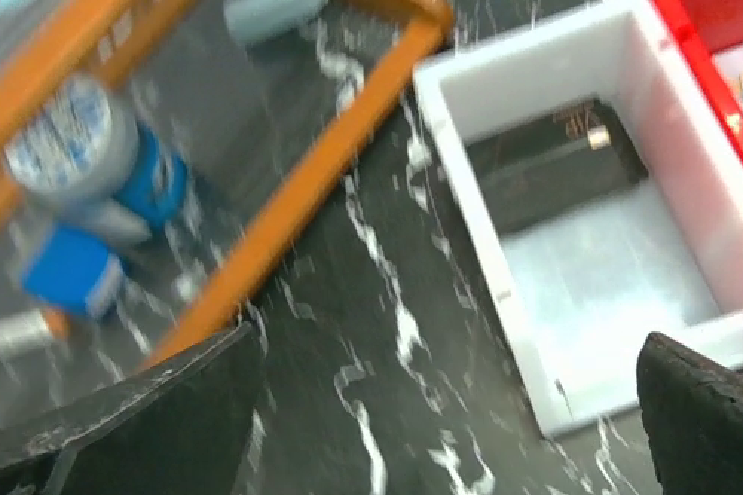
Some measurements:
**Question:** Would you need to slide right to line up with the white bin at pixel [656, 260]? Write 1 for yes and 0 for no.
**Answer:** 1

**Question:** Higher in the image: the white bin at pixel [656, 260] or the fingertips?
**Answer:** the white bin at pixel [656, 260]

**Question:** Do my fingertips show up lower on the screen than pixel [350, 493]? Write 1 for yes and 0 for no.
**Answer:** 0

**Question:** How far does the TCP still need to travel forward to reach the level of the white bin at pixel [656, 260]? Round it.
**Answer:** ~14 centimeters

